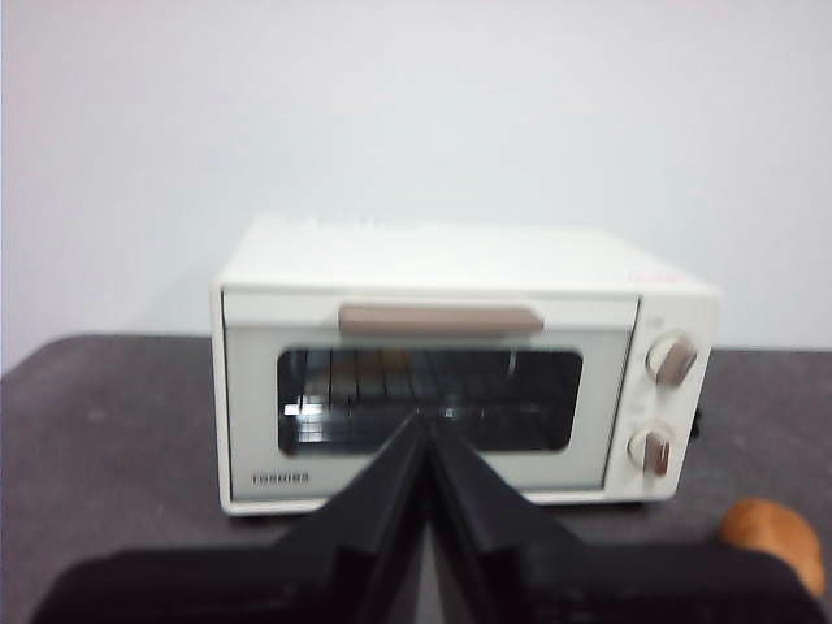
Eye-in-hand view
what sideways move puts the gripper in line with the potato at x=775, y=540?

Best guess: 23.7 centimeters to the right.

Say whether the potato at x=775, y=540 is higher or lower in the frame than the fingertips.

In the frame, the potato at x=775, y=540 appears lower than the fingertips.

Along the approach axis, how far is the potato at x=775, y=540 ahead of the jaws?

That'd be 21.9 centimeters.

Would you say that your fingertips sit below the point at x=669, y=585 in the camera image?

No.

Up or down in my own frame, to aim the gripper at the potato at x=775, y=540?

Shift down.

